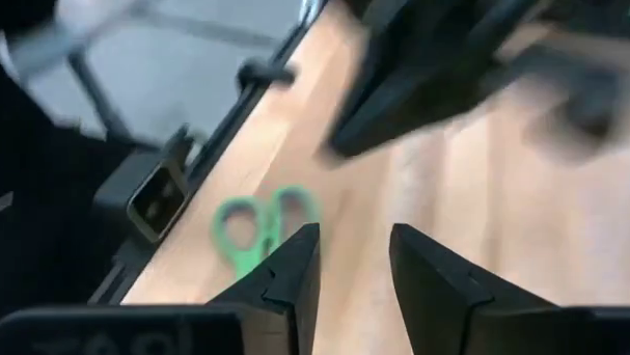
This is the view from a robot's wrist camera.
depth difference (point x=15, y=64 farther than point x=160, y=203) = 28.0 cm.
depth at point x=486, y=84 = 15.6 cm.
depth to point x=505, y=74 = 14.5 cm.
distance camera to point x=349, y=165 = 28.8 cm.
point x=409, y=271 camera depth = 8.6 cm.
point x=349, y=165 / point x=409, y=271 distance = 20.5 cm.
